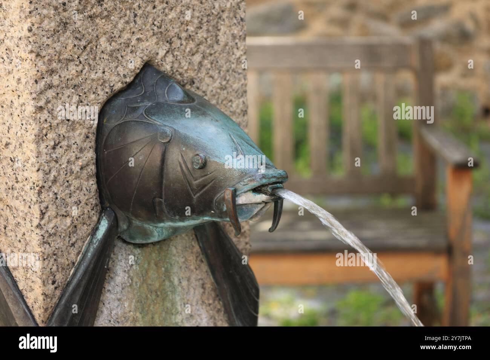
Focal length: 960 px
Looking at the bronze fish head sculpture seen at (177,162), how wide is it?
0.24 meters
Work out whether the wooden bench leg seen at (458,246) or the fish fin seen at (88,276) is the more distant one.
The wooden bench leg
